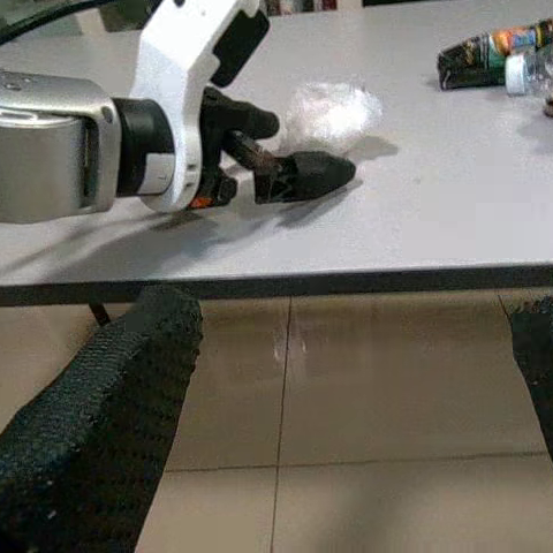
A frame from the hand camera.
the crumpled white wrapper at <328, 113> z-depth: 29.4 centimetres
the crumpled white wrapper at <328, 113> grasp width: 6.2 centimetres
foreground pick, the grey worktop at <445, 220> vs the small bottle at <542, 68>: the grey worktop
